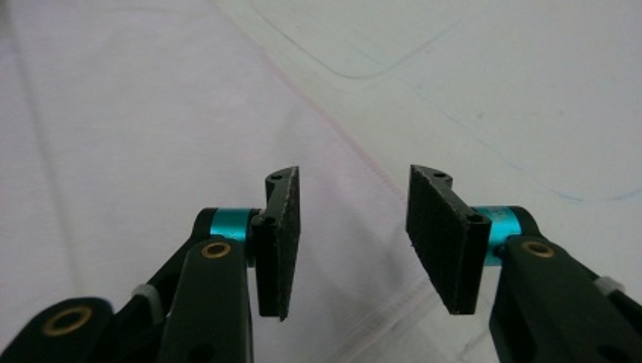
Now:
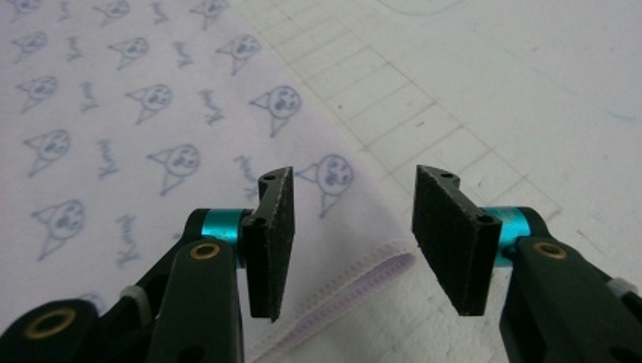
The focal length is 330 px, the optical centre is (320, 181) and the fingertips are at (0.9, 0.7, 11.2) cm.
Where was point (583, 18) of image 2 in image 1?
[531, 77]
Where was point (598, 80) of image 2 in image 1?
[546, 153]
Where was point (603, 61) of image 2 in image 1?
[551, 128]
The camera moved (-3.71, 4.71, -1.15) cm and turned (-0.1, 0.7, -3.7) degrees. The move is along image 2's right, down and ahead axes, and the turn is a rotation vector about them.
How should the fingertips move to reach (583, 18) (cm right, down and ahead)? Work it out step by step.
In image 1: (531, 77)
Lens distortion: small
Without the rotation = (531, 77) rotated by (0.1, -0.7, 3.7) degrees = (532, 91)
Parallax in y = 91 − 18 = 73 px
Pixels from centre = 91 − 181 = -90 px
Depth = (focal length × move down − pixels from centre × move ahead) ÷ parallax = (330 × 4.71 − (-90) × (-1.15)) ÷ 73 = (1554.3 − 103.5) ÷ 73 = 1450.8 ÷ 73 = 19.9 cm
Right of the camera ≈ 16.0 cm
Down from the camera ≈ -9.9 cm
Offset = (right, down, depth) − fingertips = (16.0, -9.9, 19.9) − (0.9, 0.7, 11.2) = (15.1, -10.6, 8.7) cm
Between the fingers? no
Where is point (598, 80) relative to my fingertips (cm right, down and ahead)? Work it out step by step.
In image 1: (546, 153)
Lens distortion: small
Without the rotation = (546, 153) rotated by (0.1, -0.7, 3.7) degrees = (541, 167)
Parallax in y = 167 − 80 = 87 px
Pixels from centre = 167 − 181 = -14 px
Depth = (focal length × move down − pixels from centre × move ahead) ÷ parallax = (330 × 4.71 − (-14) × (-1.15)) ÷ 87 = (1554.3 − 16.1) ÷ 87 = 1538.2 ÷ 87 = 17.7 cm
Right of the camera ≈ 15.1 cm
Down from the camera ≈ -5.4 cm
Offset = (right, down, depth) − fingertips = (15.1, -5.4, 17.7) − (0.9, 0.7, 11.2) = (14.2, -6.1, 6.5) cm
Between the fingers? no
